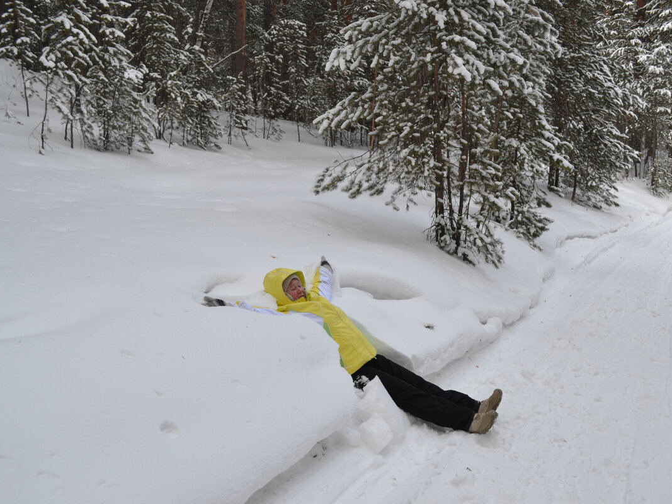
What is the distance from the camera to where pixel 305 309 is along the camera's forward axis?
373cm

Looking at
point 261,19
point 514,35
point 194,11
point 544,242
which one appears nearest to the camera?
point 514,35

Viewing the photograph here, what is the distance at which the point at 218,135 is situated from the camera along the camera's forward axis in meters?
15.7

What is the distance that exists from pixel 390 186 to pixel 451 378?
800 cm

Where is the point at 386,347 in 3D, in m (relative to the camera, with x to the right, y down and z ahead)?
(0.47, 0.89, 4.01)

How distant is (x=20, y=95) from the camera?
12.6 meters

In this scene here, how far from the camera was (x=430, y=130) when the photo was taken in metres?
6.56

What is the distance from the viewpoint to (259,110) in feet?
86.1

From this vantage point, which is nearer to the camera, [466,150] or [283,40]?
[466,150]

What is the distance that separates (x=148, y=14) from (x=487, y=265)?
12.9 meters

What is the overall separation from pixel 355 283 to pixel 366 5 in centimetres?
770

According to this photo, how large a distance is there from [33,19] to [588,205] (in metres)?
18.5

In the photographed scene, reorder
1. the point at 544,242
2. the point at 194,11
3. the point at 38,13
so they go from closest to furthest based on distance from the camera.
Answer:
the point at 544,242 < the point at 38,13 < the point at 194,11

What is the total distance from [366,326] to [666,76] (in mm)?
25470

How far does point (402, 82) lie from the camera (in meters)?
6.96

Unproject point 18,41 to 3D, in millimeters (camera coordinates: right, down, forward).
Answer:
(-7169, -4743, 9653)

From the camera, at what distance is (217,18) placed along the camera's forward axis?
23.8m

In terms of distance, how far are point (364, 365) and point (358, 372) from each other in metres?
0.08

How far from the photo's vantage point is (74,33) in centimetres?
921

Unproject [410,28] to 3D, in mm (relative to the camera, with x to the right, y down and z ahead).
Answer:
(1049, -3147, 6077)

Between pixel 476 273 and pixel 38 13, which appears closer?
pixel 476 273

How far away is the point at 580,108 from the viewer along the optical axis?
1056 cm

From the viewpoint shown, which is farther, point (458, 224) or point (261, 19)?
point (261, 19)
